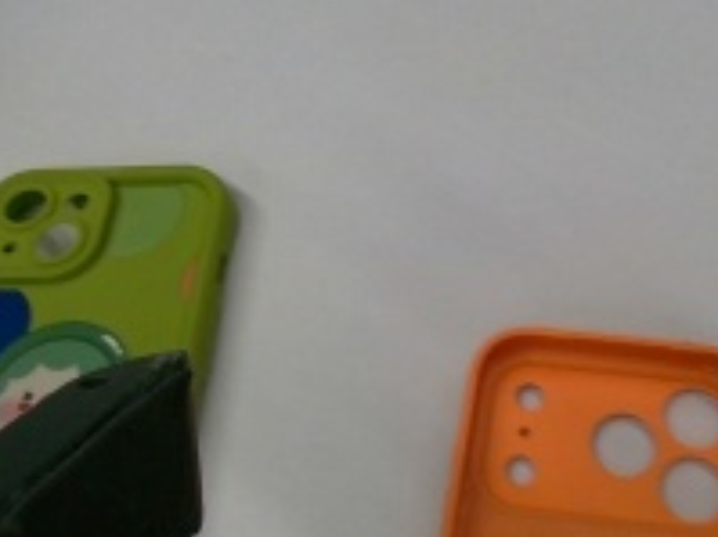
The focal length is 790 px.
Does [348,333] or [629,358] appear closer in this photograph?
[629,358]

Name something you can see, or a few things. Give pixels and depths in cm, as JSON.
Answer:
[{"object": "green phone", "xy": [81, 333], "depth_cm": 22.7}]

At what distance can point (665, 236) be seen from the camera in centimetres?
21.8

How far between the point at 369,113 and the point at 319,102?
1.8 cm

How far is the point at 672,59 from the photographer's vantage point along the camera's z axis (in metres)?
0.254

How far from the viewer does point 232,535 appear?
199 millimetres

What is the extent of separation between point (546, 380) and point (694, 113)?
0.106 metres

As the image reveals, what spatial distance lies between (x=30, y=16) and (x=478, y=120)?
7.09 inches

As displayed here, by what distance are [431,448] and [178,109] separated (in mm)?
152

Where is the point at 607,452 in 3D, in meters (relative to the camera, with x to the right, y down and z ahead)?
(0.063, 0.046, 0.188)

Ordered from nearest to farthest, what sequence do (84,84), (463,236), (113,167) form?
1. (463,236)
2. (113,167)
3. (84,84)

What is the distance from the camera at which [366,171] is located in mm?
253

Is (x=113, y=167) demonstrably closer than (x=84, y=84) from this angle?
Yes

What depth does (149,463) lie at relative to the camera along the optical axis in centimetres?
8.0

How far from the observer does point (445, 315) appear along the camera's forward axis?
0.220m

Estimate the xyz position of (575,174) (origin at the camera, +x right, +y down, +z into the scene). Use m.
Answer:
(0.067, -0.029, 0.237)

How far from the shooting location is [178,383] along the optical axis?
3.41 inches

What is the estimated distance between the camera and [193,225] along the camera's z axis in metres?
0.242
